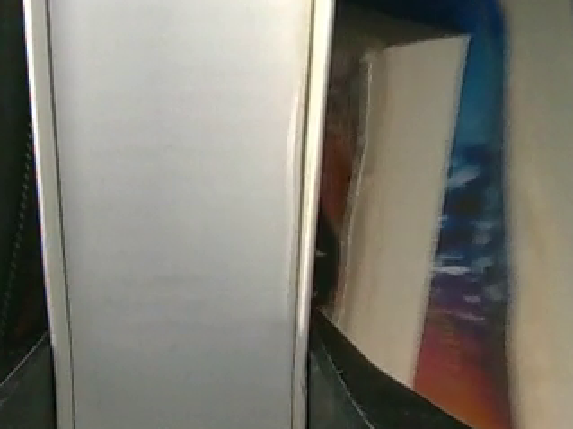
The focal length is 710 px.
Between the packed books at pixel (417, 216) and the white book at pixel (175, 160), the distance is 4.5 inches.
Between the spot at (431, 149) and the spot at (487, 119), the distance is 0.6 inches.
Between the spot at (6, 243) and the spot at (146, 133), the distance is 1.5 inches.
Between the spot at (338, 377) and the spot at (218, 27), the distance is 2.1 inches.
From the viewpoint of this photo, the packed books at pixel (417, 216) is 8.2 inches away.
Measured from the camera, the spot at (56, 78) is 4.1 inches away.
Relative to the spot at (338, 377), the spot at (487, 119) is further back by 3.8 inches.
